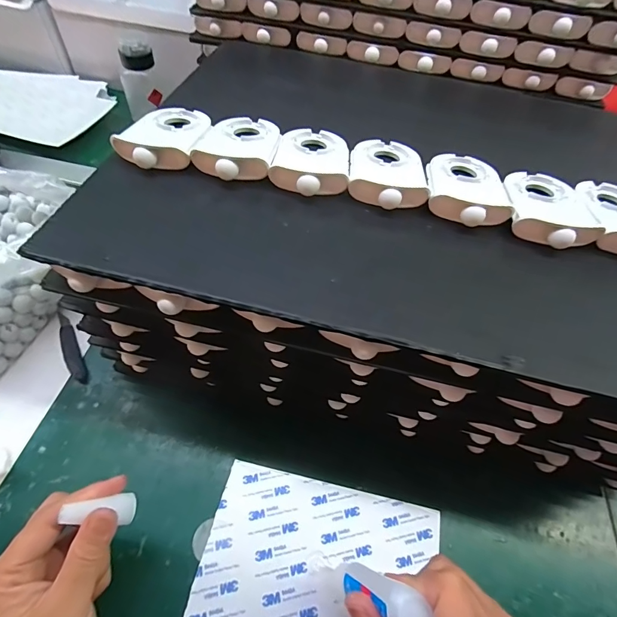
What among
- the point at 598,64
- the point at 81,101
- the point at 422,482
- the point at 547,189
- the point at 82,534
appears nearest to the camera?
the point at 82,534

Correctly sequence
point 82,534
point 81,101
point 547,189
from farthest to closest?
1. point 81,101
2. point 547,189
3. point 82,534

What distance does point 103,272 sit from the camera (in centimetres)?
21.9

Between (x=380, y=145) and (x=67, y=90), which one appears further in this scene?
(x=67, y=90)

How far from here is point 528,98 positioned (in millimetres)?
417

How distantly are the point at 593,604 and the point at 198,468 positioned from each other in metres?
0.321

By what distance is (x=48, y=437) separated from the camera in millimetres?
318

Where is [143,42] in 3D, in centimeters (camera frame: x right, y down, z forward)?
(-22.6, -36.3, 51.4)

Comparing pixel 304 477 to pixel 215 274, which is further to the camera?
pixel 304 477

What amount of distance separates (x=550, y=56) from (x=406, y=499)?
0.455 m

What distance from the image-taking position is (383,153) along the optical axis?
12.03 inches

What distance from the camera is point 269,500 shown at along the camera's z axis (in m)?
0.305

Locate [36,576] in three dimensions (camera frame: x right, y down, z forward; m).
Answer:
(-0.157, 0.155, 0.218)

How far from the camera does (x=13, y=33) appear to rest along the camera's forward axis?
2.366 feet

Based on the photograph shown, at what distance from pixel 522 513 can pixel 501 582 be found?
0.187 ft

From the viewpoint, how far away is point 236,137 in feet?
0.972

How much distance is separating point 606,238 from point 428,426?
19.6cm

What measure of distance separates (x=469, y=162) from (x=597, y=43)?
0.224 m

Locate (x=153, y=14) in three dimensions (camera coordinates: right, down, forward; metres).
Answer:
(-0.232, -0.441, 0.565)

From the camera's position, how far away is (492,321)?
0.748 feet

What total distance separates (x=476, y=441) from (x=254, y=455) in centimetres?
18.6

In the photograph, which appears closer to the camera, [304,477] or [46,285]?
[46,285]

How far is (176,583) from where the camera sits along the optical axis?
0.267 meters
